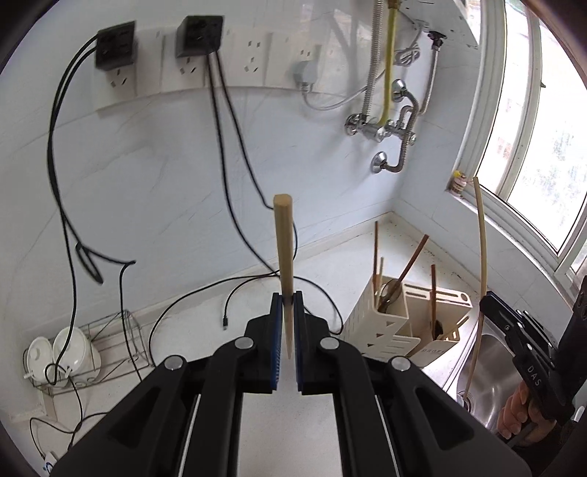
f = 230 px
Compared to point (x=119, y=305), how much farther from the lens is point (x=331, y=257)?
11.1 inches

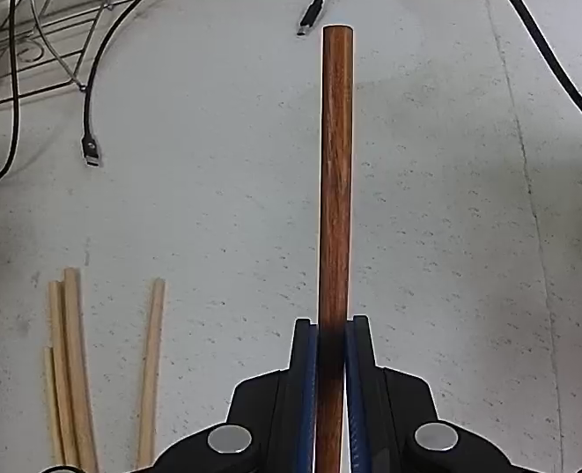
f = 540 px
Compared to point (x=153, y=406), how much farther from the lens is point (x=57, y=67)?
5.5 inches

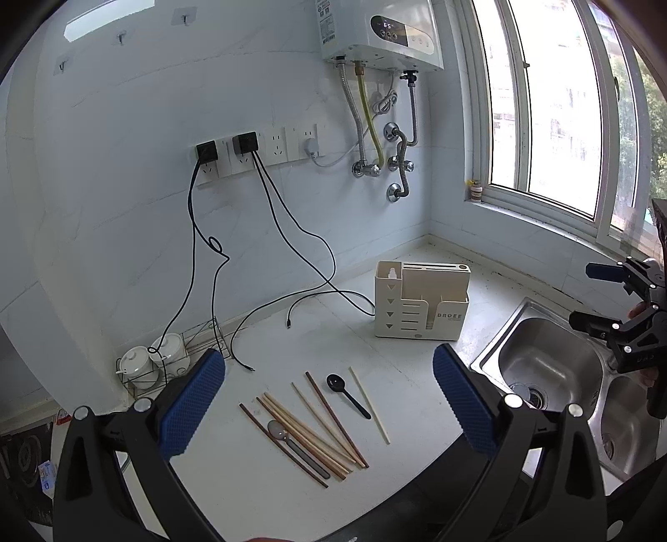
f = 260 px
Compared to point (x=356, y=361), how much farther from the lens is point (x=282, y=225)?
3.8 inches

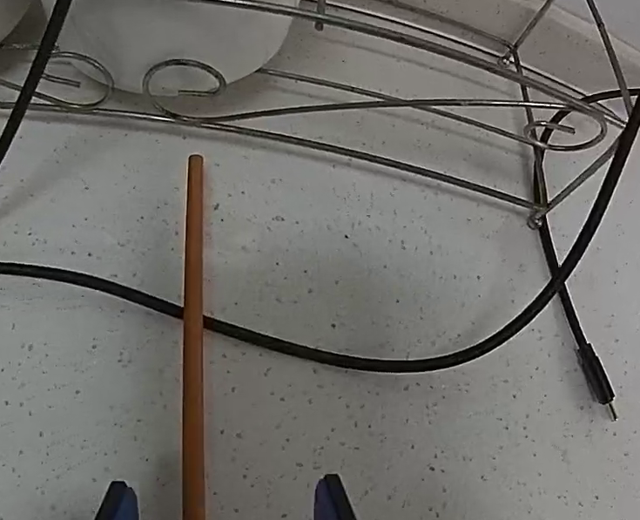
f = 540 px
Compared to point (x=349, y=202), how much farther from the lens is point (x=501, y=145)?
1.2 inches

